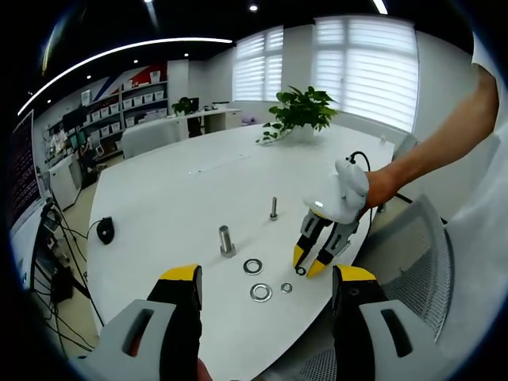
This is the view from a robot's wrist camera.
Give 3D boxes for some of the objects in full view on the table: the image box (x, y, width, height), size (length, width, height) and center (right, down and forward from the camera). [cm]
small metal bolt: [219, 225, 18, 33]; [2.7, 1.6, 6.6]; [-5.0, 9.7, 29.1] cm

